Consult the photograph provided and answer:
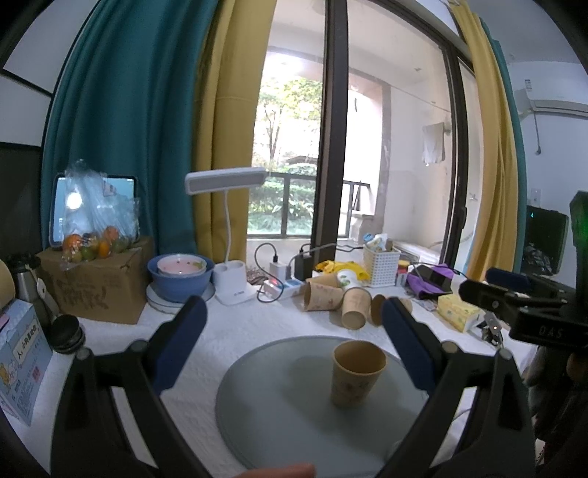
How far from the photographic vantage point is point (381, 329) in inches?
17.65

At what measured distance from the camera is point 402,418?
8.37 inches

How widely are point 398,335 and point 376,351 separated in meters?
0.218

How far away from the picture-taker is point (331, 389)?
25.8 centimetres

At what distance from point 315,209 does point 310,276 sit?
24.5 cm

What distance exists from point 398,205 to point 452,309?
6.897 feet

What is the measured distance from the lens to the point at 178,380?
256 millimetres

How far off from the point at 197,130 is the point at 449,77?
1.445m

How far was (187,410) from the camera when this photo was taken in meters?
0.208

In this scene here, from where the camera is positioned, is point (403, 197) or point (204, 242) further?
point (403, 197)

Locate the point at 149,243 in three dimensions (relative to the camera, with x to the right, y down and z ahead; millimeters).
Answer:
(-368, 12, 486)

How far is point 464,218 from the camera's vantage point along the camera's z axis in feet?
3.226

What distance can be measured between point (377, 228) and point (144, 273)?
2.335 m

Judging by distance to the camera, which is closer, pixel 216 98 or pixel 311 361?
pixel 311 361

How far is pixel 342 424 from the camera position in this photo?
0.706 feet

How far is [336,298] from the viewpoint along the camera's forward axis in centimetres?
51.0

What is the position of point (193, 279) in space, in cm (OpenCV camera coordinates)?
(-21.3, 8.8, 43.9)

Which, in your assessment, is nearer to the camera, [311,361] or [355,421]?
[355,421]

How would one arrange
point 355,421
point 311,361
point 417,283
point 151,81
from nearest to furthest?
point 355,421 < point 311,361 < point 151,81 < point 417,283

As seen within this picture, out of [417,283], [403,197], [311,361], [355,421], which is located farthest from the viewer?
[403,197]

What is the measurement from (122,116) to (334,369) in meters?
0.693

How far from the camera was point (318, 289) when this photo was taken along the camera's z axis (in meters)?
0.511

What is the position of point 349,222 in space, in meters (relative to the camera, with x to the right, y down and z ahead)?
(0.632, -0.184, 2.512)
